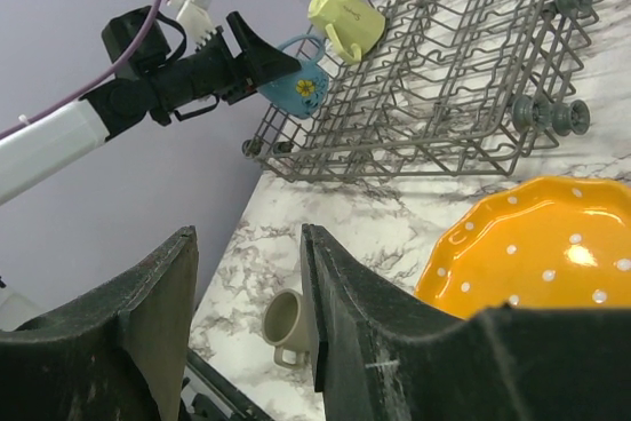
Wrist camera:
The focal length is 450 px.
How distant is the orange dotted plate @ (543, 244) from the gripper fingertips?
0.280 meters.
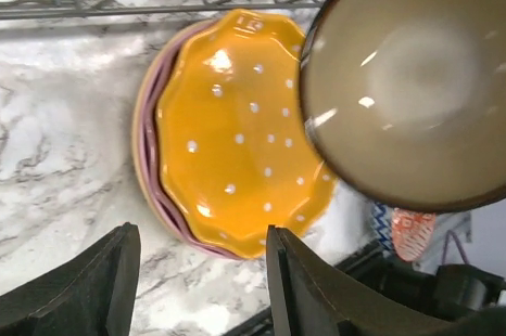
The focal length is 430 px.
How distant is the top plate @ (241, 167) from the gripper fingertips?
0.203 meters.
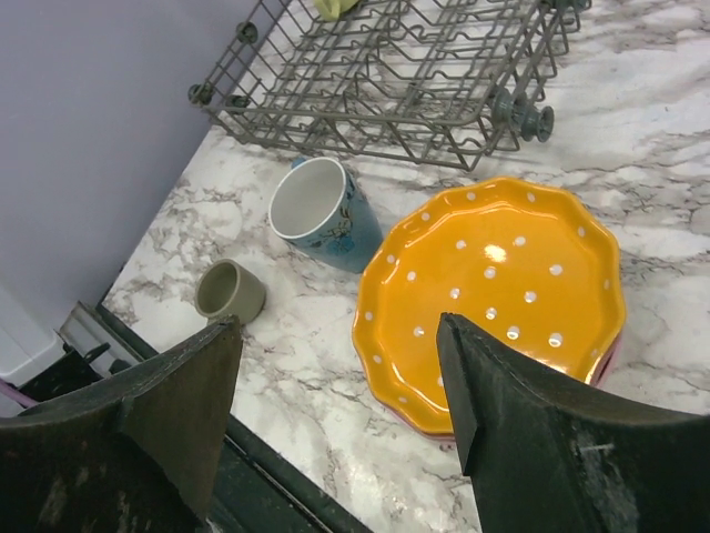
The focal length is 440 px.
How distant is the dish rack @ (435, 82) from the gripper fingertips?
0.435 meters.
